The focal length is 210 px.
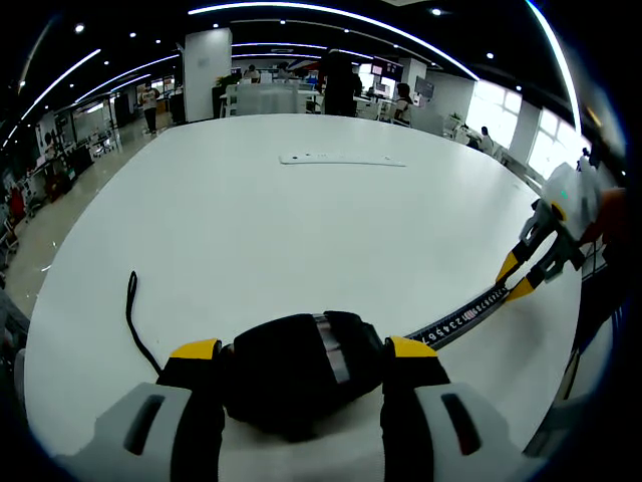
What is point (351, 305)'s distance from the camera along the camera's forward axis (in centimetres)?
18.0

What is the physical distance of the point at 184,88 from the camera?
3.39 m

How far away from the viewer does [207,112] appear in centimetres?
402.1

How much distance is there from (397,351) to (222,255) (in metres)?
0.18

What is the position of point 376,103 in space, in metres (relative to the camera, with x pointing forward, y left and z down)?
(2.678, -0.997, -2.211)

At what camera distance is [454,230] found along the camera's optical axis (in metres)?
0.28

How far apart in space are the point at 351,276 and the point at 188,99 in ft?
19.00

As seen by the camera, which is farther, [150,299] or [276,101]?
[276,101]

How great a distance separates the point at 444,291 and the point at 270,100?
1.57 m

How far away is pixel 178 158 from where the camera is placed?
39.8 cm

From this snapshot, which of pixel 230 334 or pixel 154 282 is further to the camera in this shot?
pixel 154 282

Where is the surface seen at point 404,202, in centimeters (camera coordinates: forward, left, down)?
(32.3, -15.2, -7.1)

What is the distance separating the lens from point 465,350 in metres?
0.14

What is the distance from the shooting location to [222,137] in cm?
51.8

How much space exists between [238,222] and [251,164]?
0.596 ft

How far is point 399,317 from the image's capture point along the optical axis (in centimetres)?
17.3

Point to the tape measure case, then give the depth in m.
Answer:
[301,372], 0.066 m

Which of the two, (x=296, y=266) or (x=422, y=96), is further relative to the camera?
(x=422, y=96)
